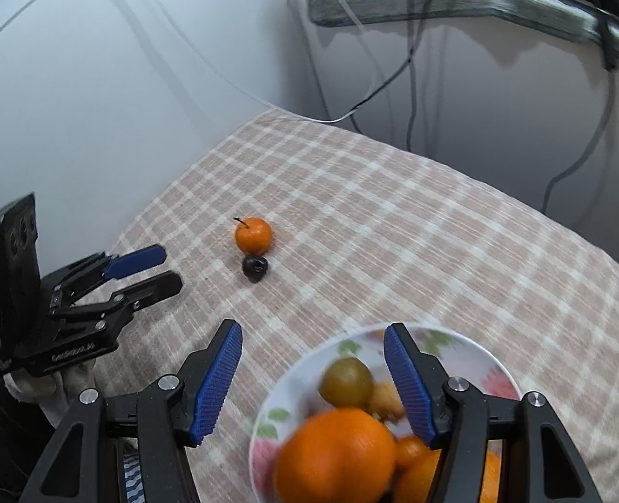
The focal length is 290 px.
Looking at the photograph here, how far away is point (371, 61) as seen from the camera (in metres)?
0.39

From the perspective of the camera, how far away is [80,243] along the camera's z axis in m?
0.34

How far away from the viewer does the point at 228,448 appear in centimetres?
18.1

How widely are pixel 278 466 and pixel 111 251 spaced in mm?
389

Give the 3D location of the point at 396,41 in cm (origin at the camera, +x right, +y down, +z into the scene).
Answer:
(12.9, -31.2, 32.7)

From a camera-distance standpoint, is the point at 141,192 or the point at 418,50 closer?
the point at 418,50

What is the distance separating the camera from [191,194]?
37.7cm

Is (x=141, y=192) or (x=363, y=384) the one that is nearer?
(x=363, y=384)

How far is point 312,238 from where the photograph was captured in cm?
27.7

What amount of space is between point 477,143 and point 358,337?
0.37 metres

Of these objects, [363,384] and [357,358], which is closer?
[363,384]

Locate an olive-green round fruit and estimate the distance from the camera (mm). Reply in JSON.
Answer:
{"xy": [346, 381], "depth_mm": 154}

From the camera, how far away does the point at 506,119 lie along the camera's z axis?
0.30 meters

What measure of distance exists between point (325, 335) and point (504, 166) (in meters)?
0.38

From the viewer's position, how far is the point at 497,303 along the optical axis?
0.630 ft

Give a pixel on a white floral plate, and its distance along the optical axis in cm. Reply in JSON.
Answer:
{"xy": [471, 346], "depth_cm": 15.4}

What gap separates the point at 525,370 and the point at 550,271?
0.309 feet

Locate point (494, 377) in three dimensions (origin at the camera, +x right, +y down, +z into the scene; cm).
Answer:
(11.7, 7.9, 14.0)

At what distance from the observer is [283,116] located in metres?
0.43
